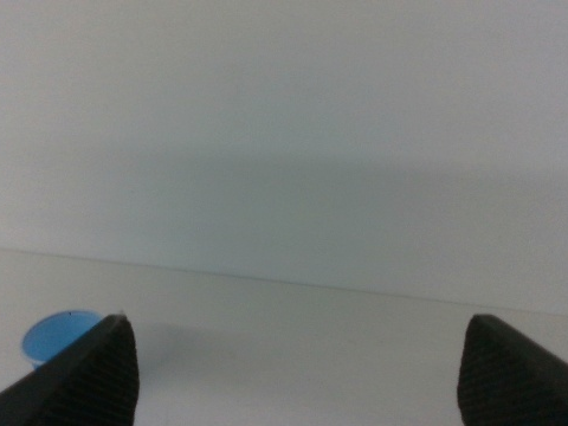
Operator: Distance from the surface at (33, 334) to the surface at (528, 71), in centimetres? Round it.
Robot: 52
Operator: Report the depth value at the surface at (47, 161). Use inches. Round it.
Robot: 26
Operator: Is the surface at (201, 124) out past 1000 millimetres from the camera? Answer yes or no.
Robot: No.
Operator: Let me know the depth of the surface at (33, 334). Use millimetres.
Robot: 472
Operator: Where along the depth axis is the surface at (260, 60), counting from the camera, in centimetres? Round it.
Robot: 56
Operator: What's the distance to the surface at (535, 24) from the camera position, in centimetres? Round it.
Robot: 51
